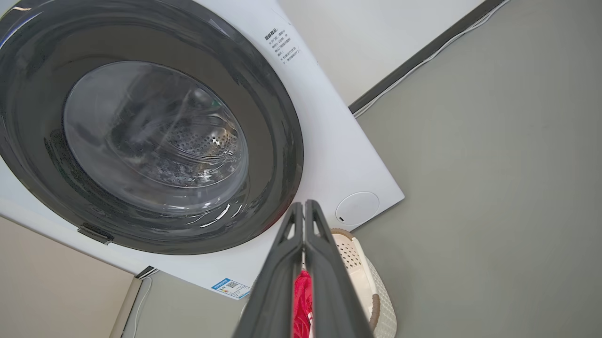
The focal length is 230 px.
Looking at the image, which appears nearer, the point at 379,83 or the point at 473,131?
the point at 473,131

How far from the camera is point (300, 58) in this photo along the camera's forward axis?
0.370m

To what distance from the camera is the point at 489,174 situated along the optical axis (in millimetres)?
500

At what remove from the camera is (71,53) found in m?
0.304

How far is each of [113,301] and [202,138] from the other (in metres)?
1.387

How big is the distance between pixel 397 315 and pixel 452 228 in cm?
21.5

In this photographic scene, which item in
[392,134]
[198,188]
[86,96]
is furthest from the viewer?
[392,134]

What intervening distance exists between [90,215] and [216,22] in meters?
0.445

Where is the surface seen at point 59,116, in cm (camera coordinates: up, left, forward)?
(11.5, 39.3, 35.5)

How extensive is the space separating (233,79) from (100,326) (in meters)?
1.561

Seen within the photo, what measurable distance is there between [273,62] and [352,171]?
27.6 centimetres

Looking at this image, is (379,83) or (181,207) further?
(379,83)

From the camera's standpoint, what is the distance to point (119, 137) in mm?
438

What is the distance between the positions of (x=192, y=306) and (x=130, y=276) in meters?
0.757

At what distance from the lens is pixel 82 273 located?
47.56 inches

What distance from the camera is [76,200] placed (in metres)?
0.433

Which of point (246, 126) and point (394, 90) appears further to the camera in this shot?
point (394, 90)

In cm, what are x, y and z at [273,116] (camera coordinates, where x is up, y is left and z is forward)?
(11.9, 4.7, 38.5)

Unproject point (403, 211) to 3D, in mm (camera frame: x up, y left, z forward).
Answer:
(-61, -258, 585)

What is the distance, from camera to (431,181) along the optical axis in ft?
1.911

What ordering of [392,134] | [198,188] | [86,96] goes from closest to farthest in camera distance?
[86,96]
[198,188]
[392,134]

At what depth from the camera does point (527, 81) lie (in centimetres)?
56.5

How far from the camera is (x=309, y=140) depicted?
1.497ft
